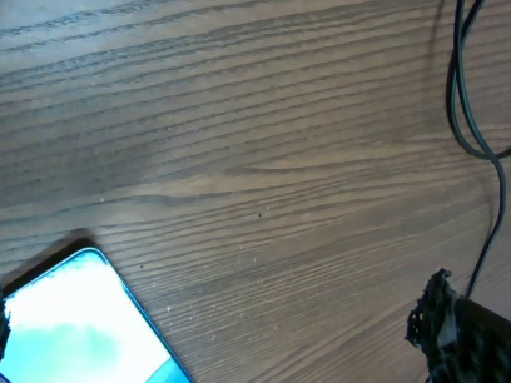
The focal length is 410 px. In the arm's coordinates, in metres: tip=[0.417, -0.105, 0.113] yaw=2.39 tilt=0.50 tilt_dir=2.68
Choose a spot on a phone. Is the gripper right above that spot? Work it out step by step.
Phone: at (87, 343)
Where the gripper would land: (84, 166)
Gap right in the picture ≈ -0.008 m
Gap up in the picture ≈ -0.097 m
Picture right, in the arm's axes = (cos(yaw), sin(yaw)) = (cos(2.39), sin(2.39)) = (-0.731, 0.683)
Picture up, in the arm's axes = (-sin(yaw), cos(yaw)) = (-0.683, -0.731)
Move = gap right · picture right + gap up · picture up = -0.008 · (-0.731, 0.683) + (-0.097) · (-0.683, -0.731) = (0.072, 0.065) m
Target = tip + move = (0.417, -0.105) + (0.072, 0.065) = (0.489, -0.040) m
Distance to move = √(0.072² + 0.065²) = 0.097 m
Lined up (within 0.02 m)? 0.097 ≥ 0.02, so no
